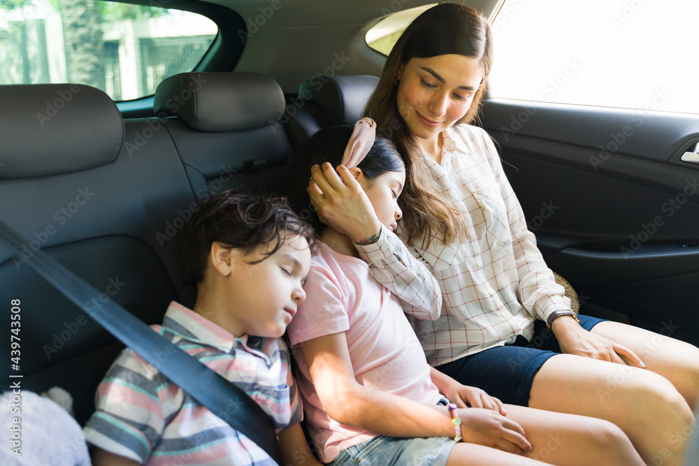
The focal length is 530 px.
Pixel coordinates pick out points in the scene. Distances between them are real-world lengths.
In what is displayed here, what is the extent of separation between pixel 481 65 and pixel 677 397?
2.97ft

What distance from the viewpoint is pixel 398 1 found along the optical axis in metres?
1.90

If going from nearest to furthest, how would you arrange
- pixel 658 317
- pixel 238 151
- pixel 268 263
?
pixel 268 263
pixel 238 151
pixel 658 317

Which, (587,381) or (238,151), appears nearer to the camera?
(587,381)

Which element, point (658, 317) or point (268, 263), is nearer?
point (268, 263)

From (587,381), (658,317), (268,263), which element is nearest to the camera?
(268,263)

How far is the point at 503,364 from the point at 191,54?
1823 millimetres

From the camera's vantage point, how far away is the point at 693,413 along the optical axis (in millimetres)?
1074

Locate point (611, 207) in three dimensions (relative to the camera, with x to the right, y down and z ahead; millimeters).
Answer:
(916, -88, 1833)

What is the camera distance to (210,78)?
1386mm

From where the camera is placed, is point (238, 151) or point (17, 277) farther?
point (238, 151)

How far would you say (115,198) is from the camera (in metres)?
1.13

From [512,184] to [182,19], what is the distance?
1.48m

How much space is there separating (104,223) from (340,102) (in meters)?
0.86

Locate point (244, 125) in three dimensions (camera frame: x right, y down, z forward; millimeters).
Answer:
(-291, -298, 1454)

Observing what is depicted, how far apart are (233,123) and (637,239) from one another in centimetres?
138

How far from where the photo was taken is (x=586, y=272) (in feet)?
6.06

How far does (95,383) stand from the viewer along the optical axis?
1019mm

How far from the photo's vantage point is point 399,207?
1.29m

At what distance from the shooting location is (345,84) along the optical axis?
1721 mm

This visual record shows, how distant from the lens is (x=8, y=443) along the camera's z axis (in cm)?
71

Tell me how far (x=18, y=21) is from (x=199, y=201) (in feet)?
3.66

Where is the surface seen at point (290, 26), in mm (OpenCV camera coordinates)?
(-232, -812, 2068)
